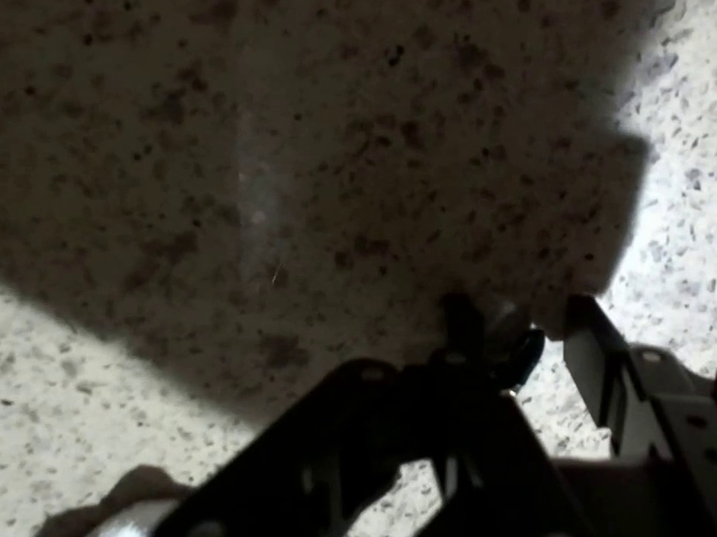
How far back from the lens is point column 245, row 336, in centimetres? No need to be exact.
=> 18 centimetres.
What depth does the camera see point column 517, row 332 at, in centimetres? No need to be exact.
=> 17 centimetres.
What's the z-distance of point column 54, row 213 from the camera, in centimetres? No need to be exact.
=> 16 centimetres.
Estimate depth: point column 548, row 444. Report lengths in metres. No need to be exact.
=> 0.19 metres.
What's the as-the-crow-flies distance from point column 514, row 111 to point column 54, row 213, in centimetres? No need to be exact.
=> 13 centimetres.
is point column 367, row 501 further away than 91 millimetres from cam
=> Yes.
